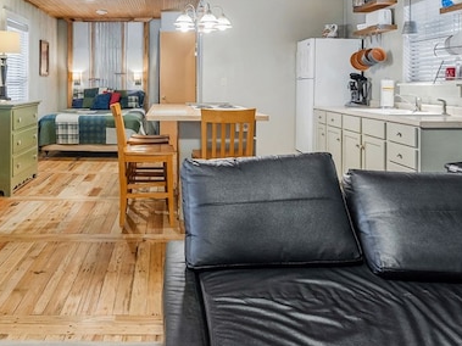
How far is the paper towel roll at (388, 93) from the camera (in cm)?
509.4
